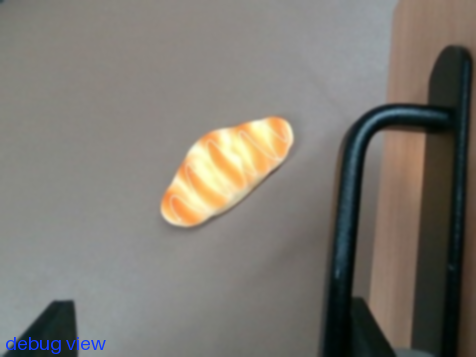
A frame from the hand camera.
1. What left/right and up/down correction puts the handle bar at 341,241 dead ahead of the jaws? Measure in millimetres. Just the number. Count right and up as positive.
(+45, +26)
